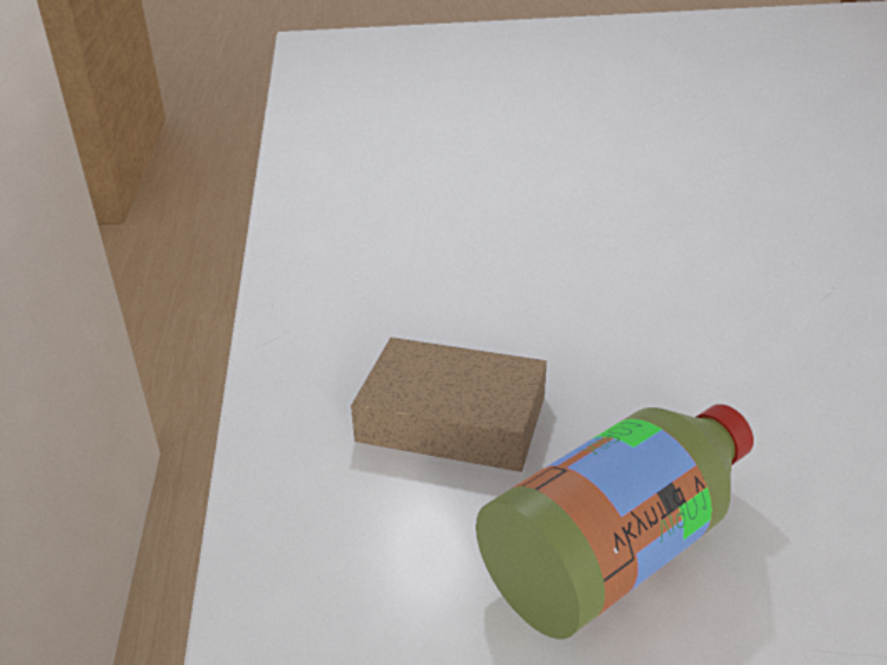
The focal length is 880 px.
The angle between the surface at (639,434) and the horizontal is 10 deg.
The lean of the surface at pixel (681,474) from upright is 52 deg.
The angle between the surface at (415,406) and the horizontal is 1 deg.
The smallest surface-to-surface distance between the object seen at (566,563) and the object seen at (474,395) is 1.4 in.
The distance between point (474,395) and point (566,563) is 5.9 in.
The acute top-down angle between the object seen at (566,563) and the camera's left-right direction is 39 deg.
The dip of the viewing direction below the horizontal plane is 35 deg.
